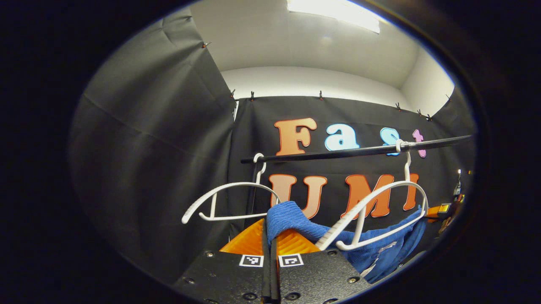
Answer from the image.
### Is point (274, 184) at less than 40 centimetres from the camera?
No

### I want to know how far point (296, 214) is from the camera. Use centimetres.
13.1 centimetres

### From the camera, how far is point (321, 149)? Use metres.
0.789 metres

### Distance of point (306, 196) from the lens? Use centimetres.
71.2 centimetres

